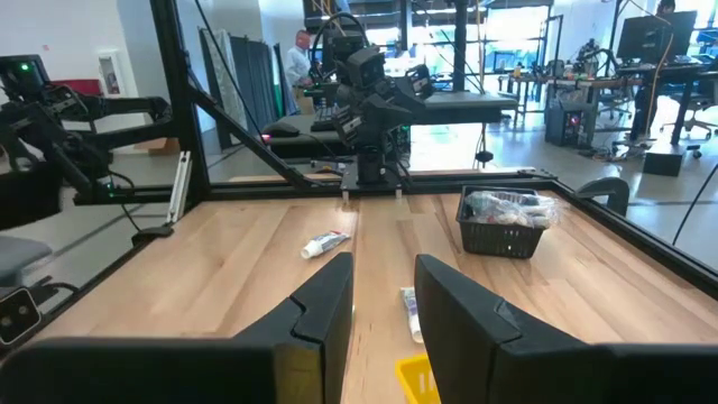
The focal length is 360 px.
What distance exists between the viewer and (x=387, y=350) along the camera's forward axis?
33.7 cm

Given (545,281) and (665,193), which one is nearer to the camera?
(545,281)

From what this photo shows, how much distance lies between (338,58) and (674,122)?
15.708 ft

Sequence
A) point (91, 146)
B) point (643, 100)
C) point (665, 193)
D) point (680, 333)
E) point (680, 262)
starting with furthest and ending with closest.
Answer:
point (643, 100)
point (665, 193)
point (91, 146)
point (680, 262)
point (680, 333)

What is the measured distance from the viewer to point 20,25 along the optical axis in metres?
3.920

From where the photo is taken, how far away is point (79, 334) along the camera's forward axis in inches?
14.73

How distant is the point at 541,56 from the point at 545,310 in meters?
4.428

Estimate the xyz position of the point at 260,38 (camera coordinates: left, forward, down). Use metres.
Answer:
(1.278, 4.880, -2.226)

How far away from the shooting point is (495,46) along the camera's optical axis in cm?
406.7

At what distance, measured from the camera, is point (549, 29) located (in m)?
3.936

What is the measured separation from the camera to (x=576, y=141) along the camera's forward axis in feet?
13.484

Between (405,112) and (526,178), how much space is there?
0.368m

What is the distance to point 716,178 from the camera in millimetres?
3127

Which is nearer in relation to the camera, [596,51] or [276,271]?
[276,271]

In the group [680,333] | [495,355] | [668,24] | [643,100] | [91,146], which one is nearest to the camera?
[495,355]

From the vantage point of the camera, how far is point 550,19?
3843mm

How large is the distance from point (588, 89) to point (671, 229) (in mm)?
2111

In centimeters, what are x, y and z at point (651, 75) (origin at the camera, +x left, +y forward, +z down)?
(-292.9, 358.3, -127.6)

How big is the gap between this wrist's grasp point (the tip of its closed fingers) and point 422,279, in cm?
1.4

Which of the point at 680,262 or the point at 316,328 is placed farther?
the point at 680,262

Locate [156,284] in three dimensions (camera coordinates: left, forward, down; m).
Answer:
(0.255, 0.463, 0.102)

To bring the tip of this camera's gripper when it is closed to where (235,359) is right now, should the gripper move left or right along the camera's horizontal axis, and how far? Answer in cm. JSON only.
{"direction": "left", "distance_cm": 2.2}

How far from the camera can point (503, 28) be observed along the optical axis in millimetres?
4003

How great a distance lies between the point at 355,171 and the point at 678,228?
267.5 cm

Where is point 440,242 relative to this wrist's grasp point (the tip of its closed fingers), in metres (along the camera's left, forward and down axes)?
(-0.114, 0.430, 0.038)

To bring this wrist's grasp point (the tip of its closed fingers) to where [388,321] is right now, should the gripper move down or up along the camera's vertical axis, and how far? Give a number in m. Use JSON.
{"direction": "down", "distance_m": 0.102}

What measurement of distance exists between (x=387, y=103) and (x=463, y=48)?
3.401ft
